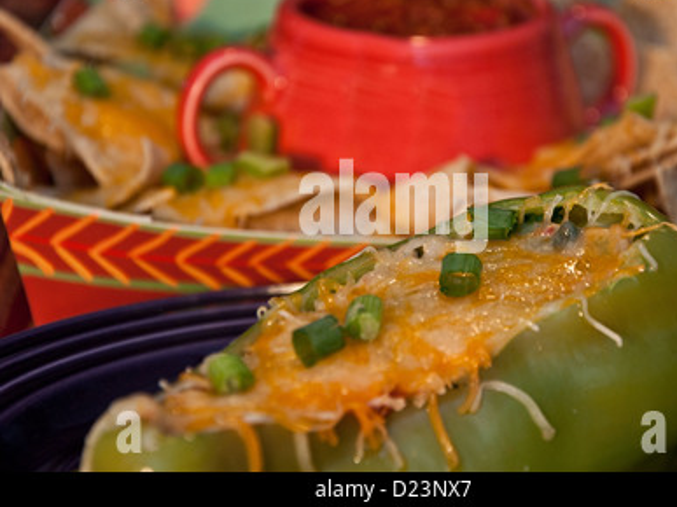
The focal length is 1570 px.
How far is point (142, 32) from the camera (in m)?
0.519
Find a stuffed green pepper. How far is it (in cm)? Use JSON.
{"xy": [464, 359], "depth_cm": 29.0}
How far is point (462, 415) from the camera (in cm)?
29.1
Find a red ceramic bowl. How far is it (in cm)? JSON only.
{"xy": [417, 81], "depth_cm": 42.9}
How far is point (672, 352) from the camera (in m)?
0.305
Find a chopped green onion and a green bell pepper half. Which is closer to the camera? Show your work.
Chopped green onion: pixel (261, 165), depth ≈ 42.3 cm
Green bell pepper half: pixel (539, 366), depth ≈ 29.6 cm
Depths: 29.6 < 42.3
Answer: green bell pepper half
